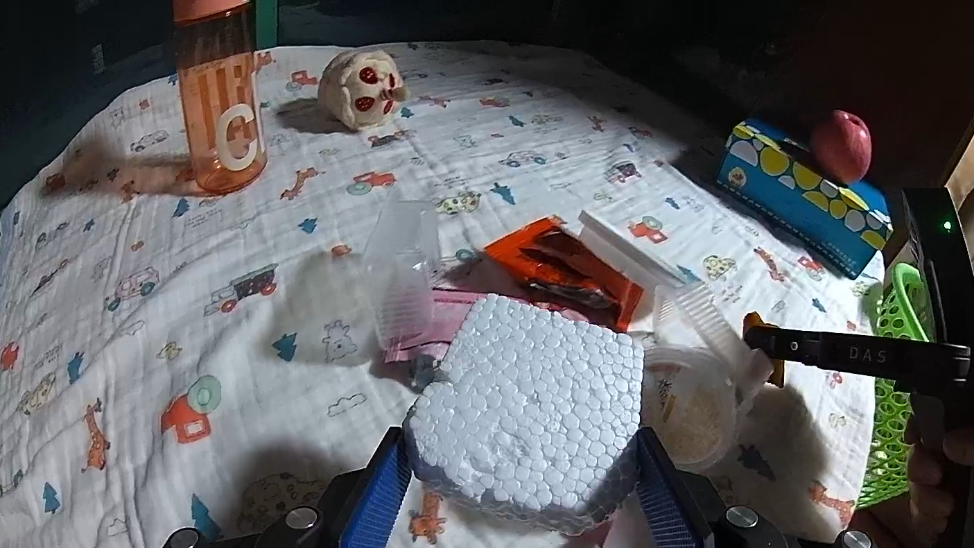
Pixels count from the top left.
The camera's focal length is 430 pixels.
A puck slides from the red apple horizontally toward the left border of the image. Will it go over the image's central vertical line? Yes.
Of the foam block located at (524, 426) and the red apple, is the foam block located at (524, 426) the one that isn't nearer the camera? No.
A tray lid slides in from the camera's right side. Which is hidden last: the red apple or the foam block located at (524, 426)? The foam block.
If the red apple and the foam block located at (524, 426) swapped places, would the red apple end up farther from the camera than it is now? No.
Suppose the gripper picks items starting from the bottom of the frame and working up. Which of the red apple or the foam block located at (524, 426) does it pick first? The foam block.
